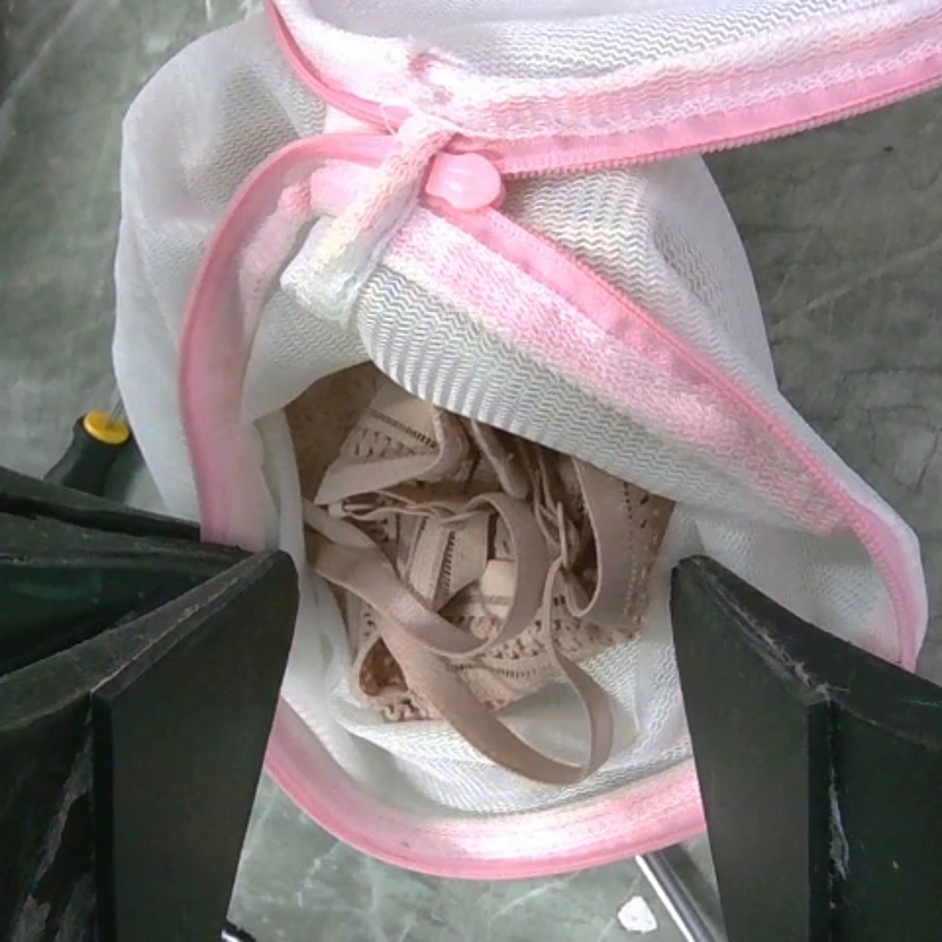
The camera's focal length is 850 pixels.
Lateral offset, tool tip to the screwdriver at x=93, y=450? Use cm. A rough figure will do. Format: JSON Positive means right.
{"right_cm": -13}
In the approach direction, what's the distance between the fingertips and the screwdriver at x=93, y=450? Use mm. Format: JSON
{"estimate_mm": 102}
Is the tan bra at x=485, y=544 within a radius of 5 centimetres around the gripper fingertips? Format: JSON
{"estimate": true}
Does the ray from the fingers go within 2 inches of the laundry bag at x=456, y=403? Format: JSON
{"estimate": true}
